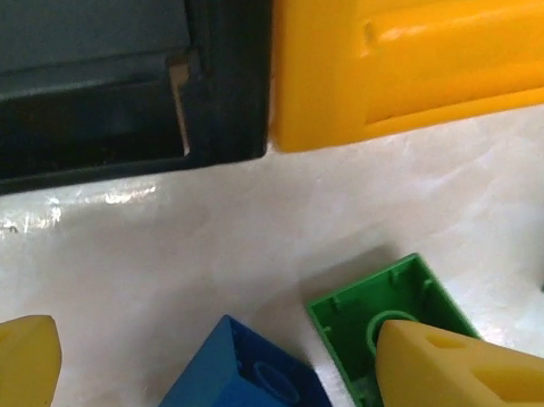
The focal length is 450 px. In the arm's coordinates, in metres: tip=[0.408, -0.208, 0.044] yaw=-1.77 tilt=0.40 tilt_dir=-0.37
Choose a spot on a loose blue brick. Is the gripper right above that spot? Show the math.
Loose blue brick: pixel (251, 401)
Spot straight below the gripper: (210, 298)
Offset right in the picture ≈ 0.007 m
Offset up in the picture ≈ -0.014 m
Picture right, in the arm's axes = (cos(yaw), sin(yaw)) = (cos(-1.77), sin(-1.77)) = (-0.198, -0.980)
Picture up, in the arm's axes = (-sin(yaw), cos(yaw)) = (0.980, -0.198)
Move = offset right · picture right + offset up · picture up = 0.007 · (-0.198, -0.980) + (-0.014) · (0.980, -0.198) = (-0.015, -0.004) m
Target = tip + move = (0.408, -0.208) + (-0.015, -0.004) = (0.393, -0.212) m
Distance to move = √((-0.015)² + (-0.004)²) = 0.016 m
Lined up (within 0.02 m)? 0.016 < 0.02, so yes
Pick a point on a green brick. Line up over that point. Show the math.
Green brick: pixel (369, 322)
Spot straight below the gripper: (210, 298)
Offset right in the picture ≈ 0.038 m
Offset up in the picture ≈ -0.002 m
Picture right, in the arm's axes = (cos(yaw), sin(yaw)) = (cos(-1.77), sin(-1.77)) = (-0.198, -0.980)
Picture up, in the arm's axes = (-sin(yaw), cos(yaw)) = (0.980, -0.198)
Move = offset right · picture right + offset up · picture up = 0.038 · (-0.198, -0.980) + (-0.002) · (0.980, -0.198) = (-0.009, -0.037) m
Target = tip + move = (0.408, -0.208) + (-0.009, -0.037) = (0.399, -0.245) m
Distance to move = √((-0.009)² + (-0.037)²) = 0.038 m
Lined up to begin with (within 0.02 m)? 0.038 ≥ 0.02, so no
